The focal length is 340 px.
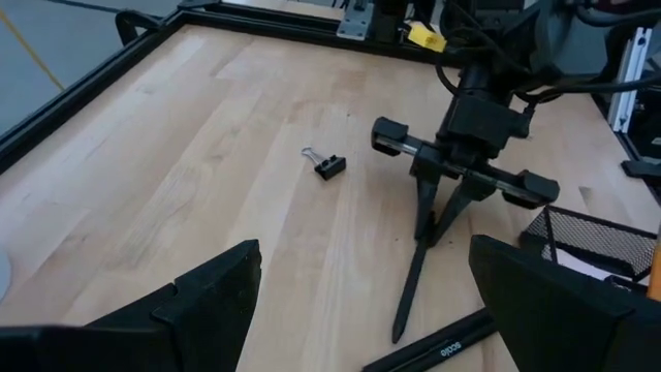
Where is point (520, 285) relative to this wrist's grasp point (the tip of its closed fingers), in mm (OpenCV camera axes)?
(36, 5, -28)

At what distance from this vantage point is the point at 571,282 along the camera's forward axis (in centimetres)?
7.0

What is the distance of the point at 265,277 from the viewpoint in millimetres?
289

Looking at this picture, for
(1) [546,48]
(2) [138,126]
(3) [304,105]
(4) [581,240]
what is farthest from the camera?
(3) [304,105]

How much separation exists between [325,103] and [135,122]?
0.804ft

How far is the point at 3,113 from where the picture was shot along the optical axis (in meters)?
1.69

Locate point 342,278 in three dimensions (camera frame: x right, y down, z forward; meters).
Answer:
(0.008, 0.079, 0.295)

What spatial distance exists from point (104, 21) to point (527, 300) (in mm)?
3196

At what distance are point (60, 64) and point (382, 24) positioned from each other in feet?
7.67

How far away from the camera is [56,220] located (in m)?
0.31

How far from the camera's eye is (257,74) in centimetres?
50.7

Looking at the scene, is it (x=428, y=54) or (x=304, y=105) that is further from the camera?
(x=428, y=54)

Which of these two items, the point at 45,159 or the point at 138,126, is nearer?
the point at 45,159

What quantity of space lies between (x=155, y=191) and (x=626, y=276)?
468mm

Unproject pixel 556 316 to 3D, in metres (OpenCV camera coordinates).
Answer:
(0.047, 0.027, 0.070)

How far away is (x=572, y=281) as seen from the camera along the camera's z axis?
7.0 centimetres

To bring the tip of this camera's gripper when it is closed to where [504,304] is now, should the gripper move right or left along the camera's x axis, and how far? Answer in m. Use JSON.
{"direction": "right", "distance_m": 0.035}

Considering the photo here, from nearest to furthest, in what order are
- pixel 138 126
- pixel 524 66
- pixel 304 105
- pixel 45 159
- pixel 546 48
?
1. pixel 546 48
2. pixel 524 66
3. pixel 45 159
4. pixel 138 126
5. pixel 304 105

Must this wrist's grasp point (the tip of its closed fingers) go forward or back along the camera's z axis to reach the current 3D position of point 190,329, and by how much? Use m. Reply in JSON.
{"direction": "back", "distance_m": 0.044}

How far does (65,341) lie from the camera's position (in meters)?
0.04

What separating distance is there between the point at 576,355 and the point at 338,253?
252mm

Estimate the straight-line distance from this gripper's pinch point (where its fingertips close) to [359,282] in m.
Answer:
0.20

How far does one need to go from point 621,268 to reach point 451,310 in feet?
0.60

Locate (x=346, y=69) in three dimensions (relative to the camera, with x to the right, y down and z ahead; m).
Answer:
(0.021, -0.193, 0.540)

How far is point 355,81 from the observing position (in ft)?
1.71

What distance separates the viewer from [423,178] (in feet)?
1.08

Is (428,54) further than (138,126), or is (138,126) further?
(428,54)
